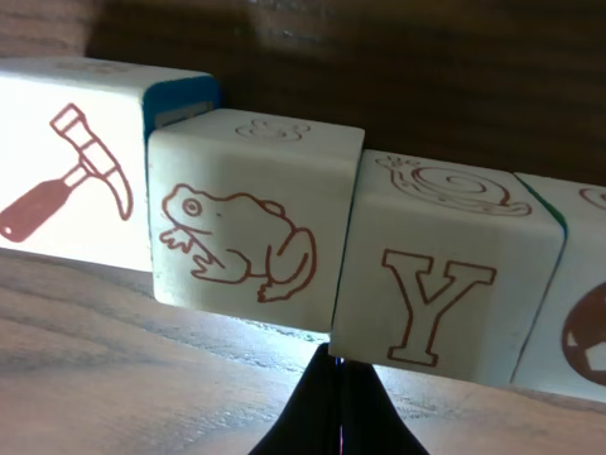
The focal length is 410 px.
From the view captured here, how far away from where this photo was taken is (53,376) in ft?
0.414

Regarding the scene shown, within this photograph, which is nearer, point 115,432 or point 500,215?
point 500,215

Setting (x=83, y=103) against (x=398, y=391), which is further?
(x=398, y=391)

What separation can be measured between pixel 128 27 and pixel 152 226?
0.148ft

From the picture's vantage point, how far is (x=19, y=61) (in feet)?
0.232

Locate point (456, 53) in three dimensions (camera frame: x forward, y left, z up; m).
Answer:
(0.073, -0.028, 0.032)

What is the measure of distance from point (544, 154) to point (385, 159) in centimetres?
3.2

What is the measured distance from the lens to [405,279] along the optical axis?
0.060 meters

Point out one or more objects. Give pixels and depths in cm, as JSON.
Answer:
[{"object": "desk", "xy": [85, 368], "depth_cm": 12.2}]

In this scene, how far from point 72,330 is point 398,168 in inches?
3.95

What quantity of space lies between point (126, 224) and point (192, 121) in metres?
0.019

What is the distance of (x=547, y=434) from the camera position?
4.01 inches

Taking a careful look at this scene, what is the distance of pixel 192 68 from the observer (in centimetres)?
8.4

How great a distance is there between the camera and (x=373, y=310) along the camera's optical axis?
0.063 m

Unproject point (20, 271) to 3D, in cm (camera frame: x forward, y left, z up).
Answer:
(11.2, 7.4, -1.1)

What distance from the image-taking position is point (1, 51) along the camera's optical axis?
8.9 centimetres

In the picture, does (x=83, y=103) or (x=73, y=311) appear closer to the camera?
(x=83, y=103)

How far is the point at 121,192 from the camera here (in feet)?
0.209
